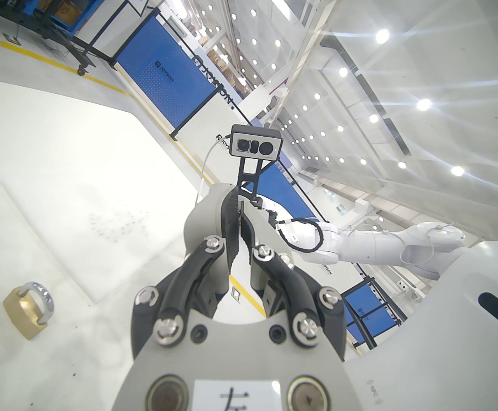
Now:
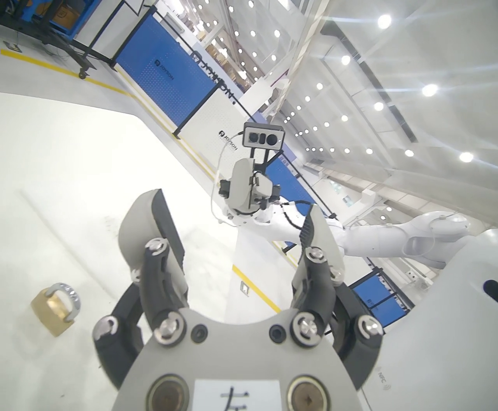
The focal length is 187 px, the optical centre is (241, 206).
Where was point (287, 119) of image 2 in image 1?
[284, 127]
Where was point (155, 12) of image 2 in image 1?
[158, 14]
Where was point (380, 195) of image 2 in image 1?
[373, 205]
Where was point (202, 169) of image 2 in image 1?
[198, 172]
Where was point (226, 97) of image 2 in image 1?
[225, 102]
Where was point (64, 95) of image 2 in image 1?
[60, 90]
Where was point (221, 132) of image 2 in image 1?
[218, 136]
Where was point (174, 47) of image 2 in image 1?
[175, 50]
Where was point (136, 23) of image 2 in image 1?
[139, 23]
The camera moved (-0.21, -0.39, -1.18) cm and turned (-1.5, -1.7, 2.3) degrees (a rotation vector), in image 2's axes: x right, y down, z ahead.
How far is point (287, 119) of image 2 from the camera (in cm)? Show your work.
In image 1: (284, 127)
Lens distortion: small
Corrected for the turn = (284, 127) rotated by (1.5, 1.7, -2.3) degrees = (287, 119)
Parallax in x = 287 − 287 = 0 px, too small to triangulate
Depth ≈ 678.4 cm
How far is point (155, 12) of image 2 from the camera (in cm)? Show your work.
In image 1: (158, 14)
Lens distortion: too large to triangulate
Depth ≈ 248.8 cm
